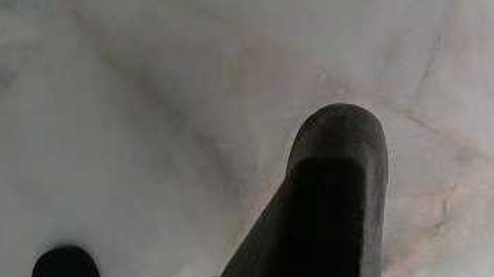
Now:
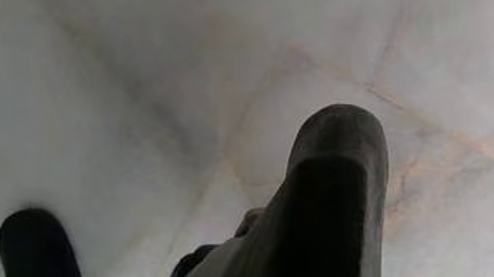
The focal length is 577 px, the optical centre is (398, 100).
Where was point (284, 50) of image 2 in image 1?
[324, 77]
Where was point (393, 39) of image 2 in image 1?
[430, 64]
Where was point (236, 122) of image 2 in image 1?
[277, 149]
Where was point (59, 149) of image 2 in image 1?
[99, 180]
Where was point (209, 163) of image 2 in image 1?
[250, 191]
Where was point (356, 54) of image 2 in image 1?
[394, 80]
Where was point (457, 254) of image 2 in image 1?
out of view
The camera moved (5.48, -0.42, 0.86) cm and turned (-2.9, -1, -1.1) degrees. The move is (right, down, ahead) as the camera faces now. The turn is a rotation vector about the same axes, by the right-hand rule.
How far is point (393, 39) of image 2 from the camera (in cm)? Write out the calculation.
Same point in image 1: (430, 64)
Lens distortion: small
Corrected for the turn = (430, 64) rotated by (2.9, 1, 1.1) degrees = (441, 35)
Disparity in x = 441 - 393 = 48 px
Pixels from centre = 441 - 398 = 43 px
Depth = (focal length * move right - pixels from centre * move ahead) / disparity = (577 * 5.48 - 43 * 0.86) / 48 = (3161.96 - 36.98) / 48 = 3124.98 / 48 = 65.1 cm
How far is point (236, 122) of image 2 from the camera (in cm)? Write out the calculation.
Same point in image 1: (277, 149)
Lens distortion: small
Corrected for the turn = (277, 149) rotated by (2.9, 1, 1.1) degrees = (287, 117)
Disparity in x = 287 - 236 = 51 px
Pixels from centre = 287 - 398 = -111 px
Depth = (focal length * move right - pixels from centre * move ahead) / disparity = (577 * 5.48 - (-111) * 0.86) / 51 = (3161.96 - (-95.46)) / 51 = 3257.42 / 51 = 63.9 cm
